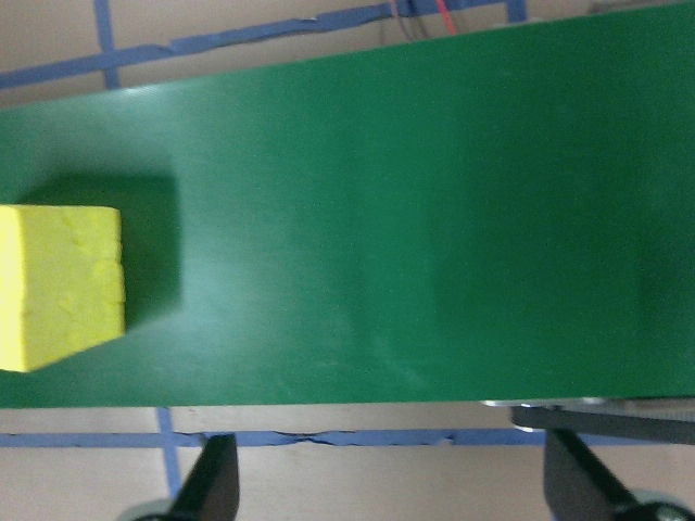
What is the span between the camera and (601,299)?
201mm

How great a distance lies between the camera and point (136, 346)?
241 millimetres

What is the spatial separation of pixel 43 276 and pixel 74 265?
0.015 m

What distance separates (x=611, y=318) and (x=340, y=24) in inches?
7.91

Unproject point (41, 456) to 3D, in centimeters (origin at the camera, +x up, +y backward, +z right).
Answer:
(-13.9, -35.3, -21.9)

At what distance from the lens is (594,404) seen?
221 millimetres

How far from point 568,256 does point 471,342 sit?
0.052m

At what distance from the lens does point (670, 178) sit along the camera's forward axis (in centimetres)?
19.3

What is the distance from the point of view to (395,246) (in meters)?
0.214

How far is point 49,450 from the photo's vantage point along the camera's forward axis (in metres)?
0.351

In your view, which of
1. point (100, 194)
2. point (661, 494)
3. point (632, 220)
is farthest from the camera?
point (661, 494)

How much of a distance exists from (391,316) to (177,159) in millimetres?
120

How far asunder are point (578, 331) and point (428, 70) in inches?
4.83

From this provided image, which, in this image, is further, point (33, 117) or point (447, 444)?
point (447, 444)

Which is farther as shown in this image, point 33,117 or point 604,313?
point 33,117

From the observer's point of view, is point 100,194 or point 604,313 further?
point 100,194

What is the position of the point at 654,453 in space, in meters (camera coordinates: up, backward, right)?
(-0.107, -0.275, 0.166)

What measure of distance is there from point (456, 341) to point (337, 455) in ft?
0.463

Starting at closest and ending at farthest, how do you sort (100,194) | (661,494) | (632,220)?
(632,220) → (100,194) → (661,494)

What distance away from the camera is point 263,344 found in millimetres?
229

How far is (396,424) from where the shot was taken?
0.986 feet

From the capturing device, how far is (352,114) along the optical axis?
0.212 m

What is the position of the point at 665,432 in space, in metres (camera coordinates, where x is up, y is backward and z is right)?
(-0.075, -0.215, 0.135)
